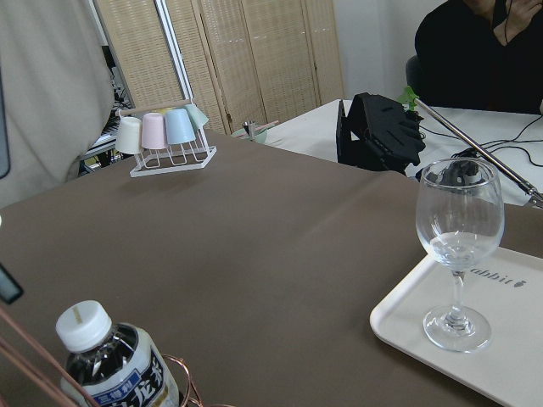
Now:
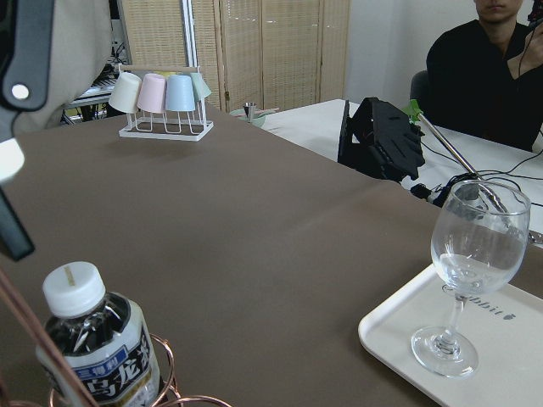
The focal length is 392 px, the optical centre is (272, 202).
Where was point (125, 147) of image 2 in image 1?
[137, 187]
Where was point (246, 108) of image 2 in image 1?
[246, 126]
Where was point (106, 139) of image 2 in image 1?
[119, 182]
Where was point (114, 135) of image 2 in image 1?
[126, 177]
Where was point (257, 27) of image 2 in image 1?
[246, 47]
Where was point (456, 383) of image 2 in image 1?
[472, 357]
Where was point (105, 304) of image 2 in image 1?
[113, 335]
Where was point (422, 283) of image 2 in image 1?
[430, 266]
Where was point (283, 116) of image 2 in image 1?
[284, 127]
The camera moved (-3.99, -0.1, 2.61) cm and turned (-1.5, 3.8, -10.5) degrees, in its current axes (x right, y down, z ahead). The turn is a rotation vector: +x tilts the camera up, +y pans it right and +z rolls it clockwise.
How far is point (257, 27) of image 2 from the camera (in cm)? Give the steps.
Same point in image 1: (246, 47)
Lens distortion: small
With the camera's turn undone = (246, 47) rotated by (1.5, -3.8, 10.5) degrees = (250, 30)
Disparity in x = 250 - 257 = -7 px, too small to triangulate
Depth ~ 202.0 cm
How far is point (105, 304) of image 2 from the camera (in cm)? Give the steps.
Same point in image 1: (113, 335)
Lens distortion: small
With the camera's turn undone = (113, 335) rotated by (1.5, -3.8, 10.5) degrees = (62, 293)
Disparity in x = 62 - 105 = -43 px
Pixels from centre = 62 - 272 = -210 px
Depth = (focal length * move right - pixels from centre * move ahead) / disparity = (392 * (-3.99) - (-210) * 2.61) / (-43) = (-1564.08 - (-548.1)) / (-43) = -1015.98 / (-43) = 23.6 cm
